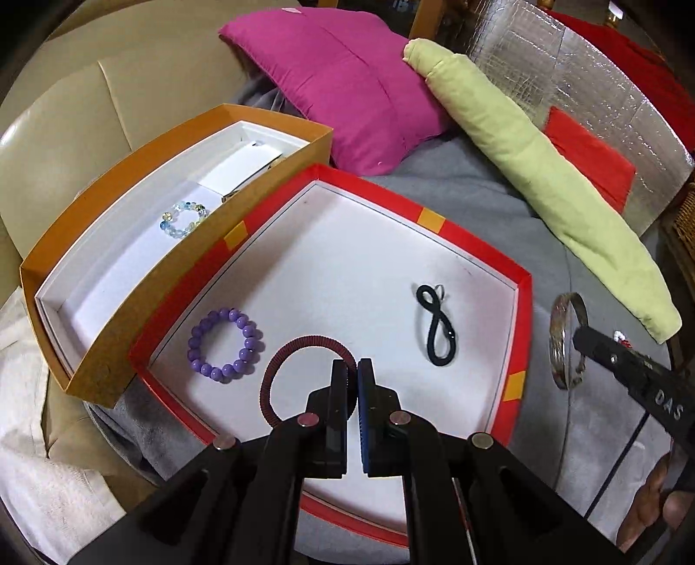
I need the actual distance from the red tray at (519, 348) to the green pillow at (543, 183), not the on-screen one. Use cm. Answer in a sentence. The estimated distance from the green pillow at (543, 183) to the red tray at (519, 348) is 30.4 centimeters.
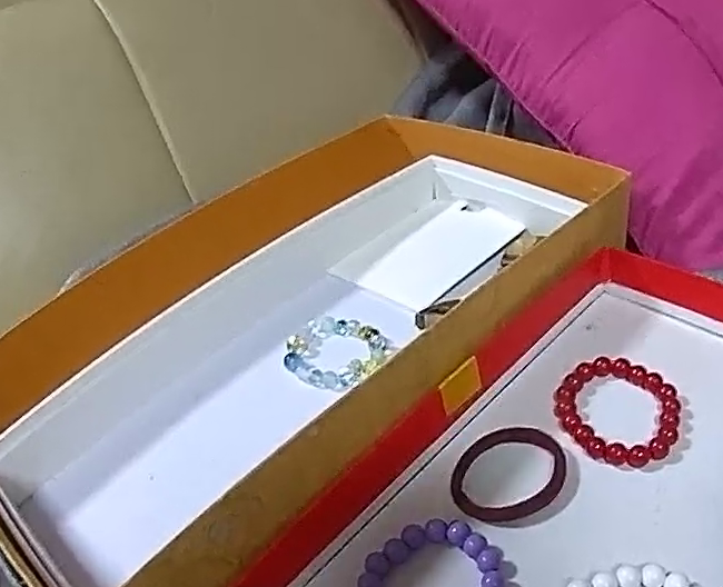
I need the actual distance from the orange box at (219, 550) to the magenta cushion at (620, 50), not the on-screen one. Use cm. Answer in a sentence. The estimated distance from the magenta cushion at (620, 50) to the orange box at (219, 550) is 37.7 centimeters.
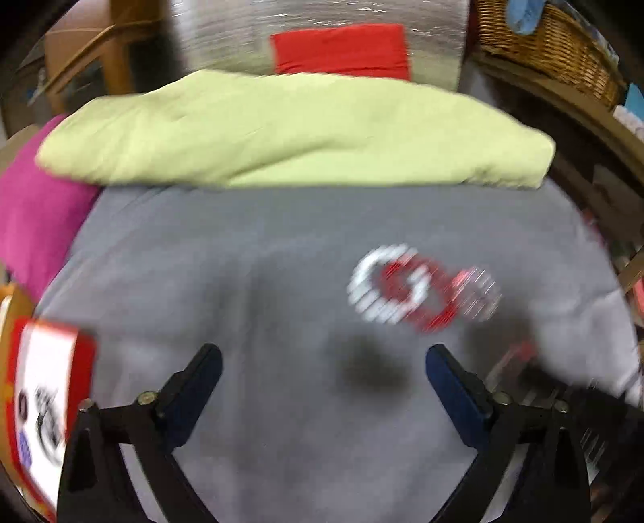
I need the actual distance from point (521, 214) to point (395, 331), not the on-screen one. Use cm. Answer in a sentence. The estimated distance from point (395, 331) to point (521, 214) is 26.6 centimeters.
